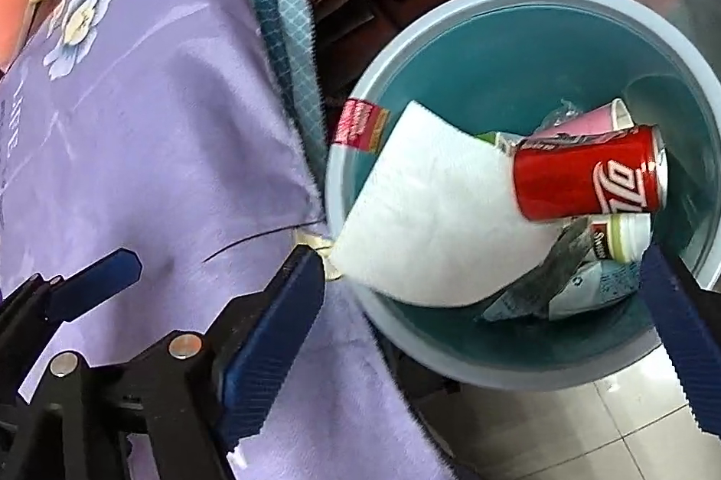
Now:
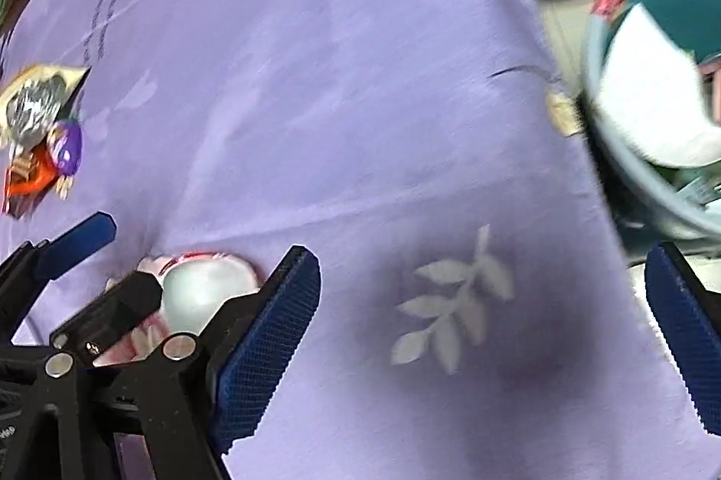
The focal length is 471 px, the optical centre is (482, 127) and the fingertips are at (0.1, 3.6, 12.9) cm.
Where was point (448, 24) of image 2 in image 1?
[172, 210]
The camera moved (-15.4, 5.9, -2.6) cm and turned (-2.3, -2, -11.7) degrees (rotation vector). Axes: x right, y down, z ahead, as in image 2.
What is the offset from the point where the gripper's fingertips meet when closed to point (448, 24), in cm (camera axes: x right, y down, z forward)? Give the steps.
Match in image 1: (172, 210)
Lens distortion: too large to triangulate
Depth: about 25.9 cm
Right of the camera = (x - centre x) * depth / focal length = (448 - 482) * 25.9 / 471 = -1.9 cm
Down from the camera = (y - centre y) * depth / focal length = (24 - 127) * 25.9 / 471 = -5.7 cm
From the fingertips = (right, down, depth) - fingertips = (-1.9, -5.7, 25.9) - (0.1, 3.6, 12.9) = (-2.0, -9.3, 13.0) cm
Between the fingers? no
